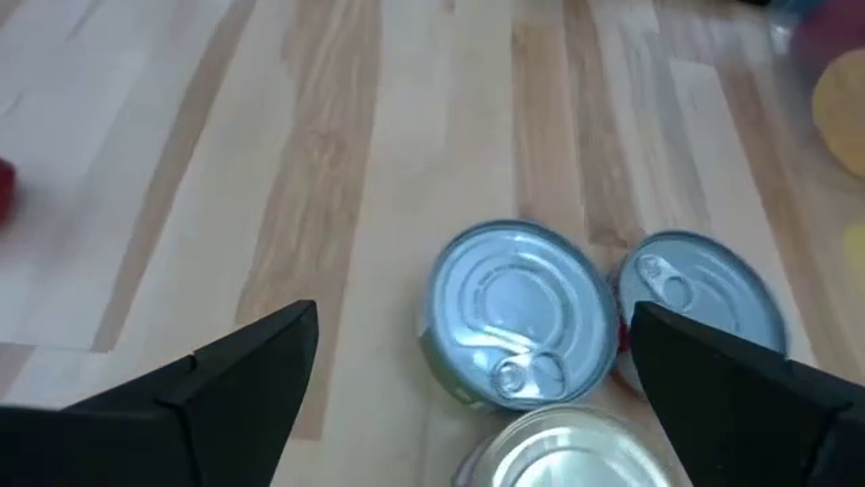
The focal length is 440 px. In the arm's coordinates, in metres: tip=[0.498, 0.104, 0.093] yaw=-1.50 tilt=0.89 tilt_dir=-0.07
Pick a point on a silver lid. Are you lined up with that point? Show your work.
Silver lid: pixel (568, 453)
Spot straight below the gripper: (416, 398)
Offset right in the picture ≈ 0.050 m
Offset up in the picture ≈ -0.025 m
Picture right, in the arm's axes = (cos(yaw), sin(yaw)) = (cos(-1.50), sin(-1.50)) = (0.071, -0.997)
Picture up, in the arm's axes = (-sin(yaw), cos(yaw)) = (0.997, 0.071)
Move = offset right * picture right + offset up * picture up = 0.050 * (0.071, -0.997) + (-0.025) * (0.997, 0.071) = (-0.021, -0.052) m
New position = tip + move = (0.498, 0.104) + (-0.021, -0.052) = (0.477, 0.052) m
Distance to move = sqrt((-0.021)^2 + (-0.052)^2) = 0.056 m
Lined up (within 0.02 m)? 0.056 >= 0.02, so no
